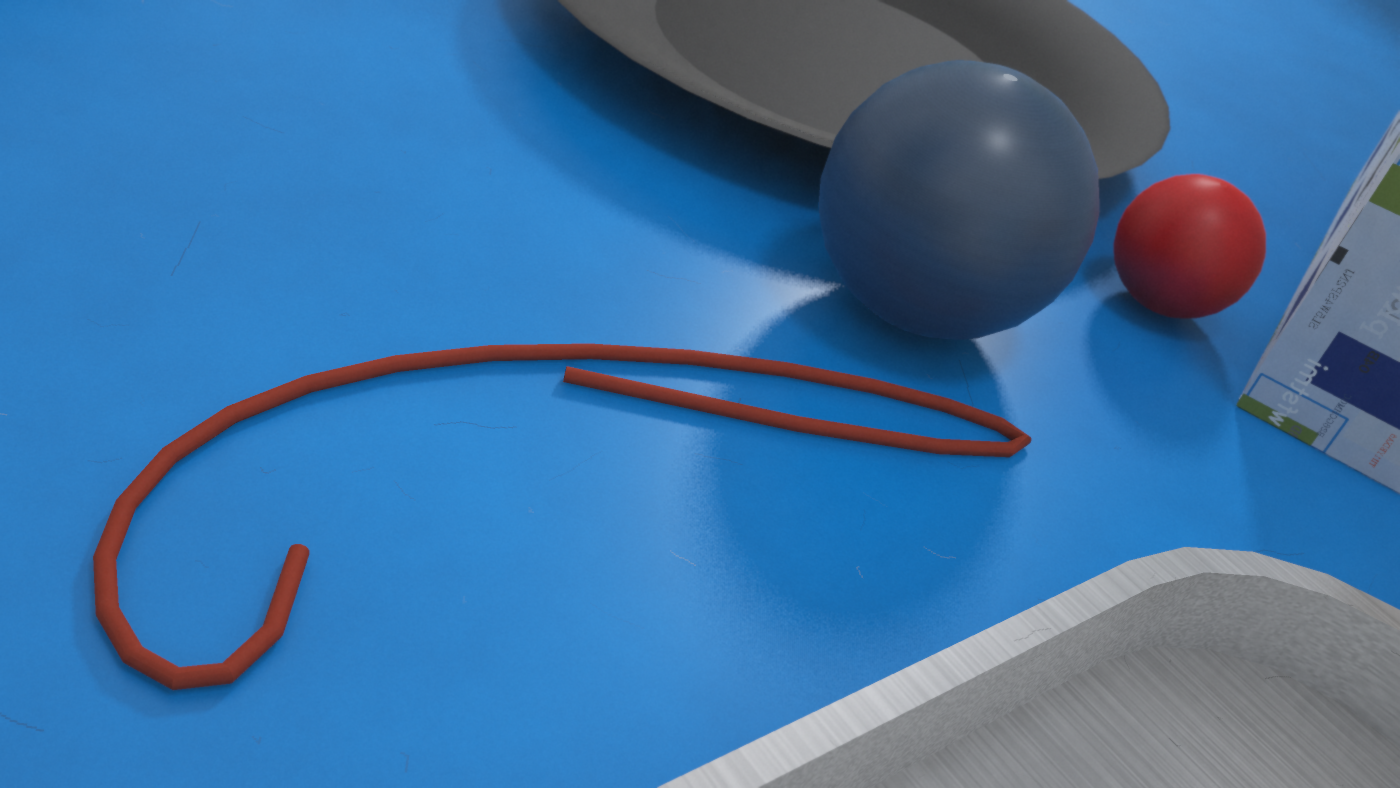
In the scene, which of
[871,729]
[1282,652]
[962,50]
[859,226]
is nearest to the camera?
[871,729]

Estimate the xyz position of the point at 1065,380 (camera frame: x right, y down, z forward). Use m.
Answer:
(0.093, -0.003, 0.336)

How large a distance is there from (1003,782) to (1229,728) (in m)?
0.054

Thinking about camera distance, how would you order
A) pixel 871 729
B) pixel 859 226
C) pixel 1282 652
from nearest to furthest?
1. pixel 871 729
2. pixel 1282 652
3. pixel 859 226

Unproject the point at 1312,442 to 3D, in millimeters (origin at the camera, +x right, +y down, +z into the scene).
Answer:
(157, 12, 340)

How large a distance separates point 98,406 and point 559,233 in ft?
0.399

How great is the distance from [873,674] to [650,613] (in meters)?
0.042

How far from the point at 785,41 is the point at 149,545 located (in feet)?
0.976

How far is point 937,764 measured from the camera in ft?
0.738

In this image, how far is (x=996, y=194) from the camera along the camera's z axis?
29.0 cm

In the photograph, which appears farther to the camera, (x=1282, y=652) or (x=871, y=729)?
(x=1282, y=652)

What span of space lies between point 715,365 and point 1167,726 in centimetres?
12.0

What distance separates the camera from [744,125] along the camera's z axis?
15.86 inches

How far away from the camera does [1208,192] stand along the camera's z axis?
0.354 m

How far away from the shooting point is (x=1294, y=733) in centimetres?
25.3

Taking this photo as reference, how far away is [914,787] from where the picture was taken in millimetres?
220

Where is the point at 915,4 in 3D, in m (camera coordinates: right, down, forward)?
(0.082, -0.149, 0.507)

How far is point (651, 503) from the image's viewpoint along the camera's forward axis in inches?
10.30

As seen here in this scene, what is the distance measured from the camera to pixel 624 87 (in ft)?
1.319

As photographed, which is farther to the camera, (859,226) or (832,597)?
(859,226)

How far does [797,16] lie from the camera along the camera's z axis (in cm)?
47.2

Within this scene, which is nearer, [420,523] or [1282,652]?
[420,523]

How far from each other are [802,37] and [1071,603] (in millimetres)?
278
